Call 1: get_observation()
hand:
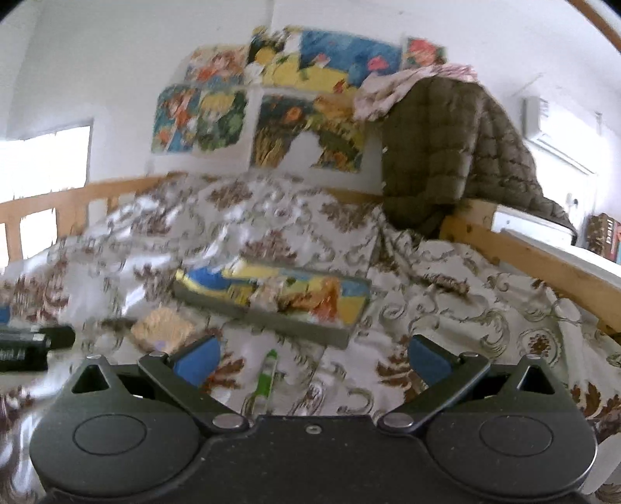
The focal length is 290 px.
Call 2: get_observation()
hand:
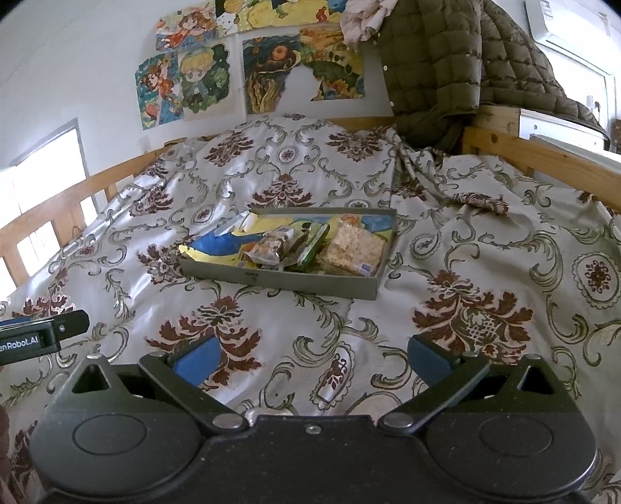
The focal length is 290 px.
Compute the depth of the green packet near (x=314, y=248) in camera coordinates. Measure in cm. 44.0 cm
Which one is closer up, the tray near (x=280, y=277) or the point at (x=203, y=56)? the tray near (x=280, y=277)
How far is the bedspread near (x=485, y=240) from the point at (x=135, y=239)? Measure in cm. 66.6 cm
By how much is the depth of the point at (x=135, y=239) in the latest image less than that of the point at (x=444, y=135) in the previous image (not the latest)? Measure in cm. 27.4 cm
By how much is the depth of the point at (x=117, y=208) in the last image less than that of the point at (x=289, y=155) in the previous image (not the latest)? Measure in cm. 65.6 cm
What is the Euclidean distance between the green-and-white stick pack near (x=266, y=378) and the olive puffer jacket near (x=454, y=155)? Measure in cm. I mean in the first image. 81.8 cm
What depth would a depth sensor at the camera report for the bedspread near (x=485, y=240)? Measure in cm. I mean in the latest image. 40.2 cm
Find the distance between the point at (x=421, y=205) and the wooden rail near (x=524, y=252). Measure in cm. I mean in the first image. 47.9 cm
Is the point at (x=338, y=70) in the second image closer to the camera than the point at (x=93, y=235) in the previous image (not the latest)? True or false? false
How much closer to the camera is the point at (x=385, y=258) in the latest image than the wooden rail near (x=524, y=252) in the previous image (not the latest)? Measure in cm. 7.0 cm
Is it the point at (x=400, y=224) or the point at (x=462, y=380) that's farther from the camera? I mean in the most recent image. the point at (x=400, y=224)
